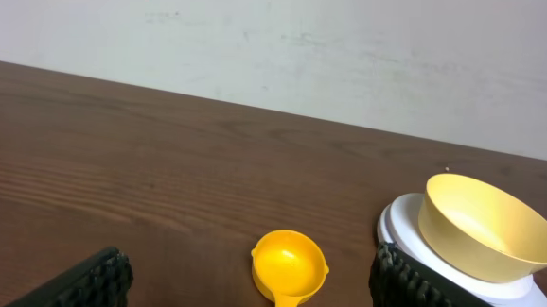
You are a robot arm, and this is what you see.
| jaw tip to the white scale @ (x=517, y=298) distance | 31.1cm. |
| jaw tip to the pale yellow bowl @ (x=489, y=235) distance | 35.1cm. |
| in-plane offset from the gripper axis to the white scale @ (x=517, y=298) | Right: 23.7cm, down: 16.2cm. |
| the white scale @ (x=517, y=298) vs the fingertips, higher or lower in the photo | Lower. |
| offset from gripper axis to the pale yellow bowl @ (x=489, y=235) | Right: 25.6cm, down: 14.9cm. |
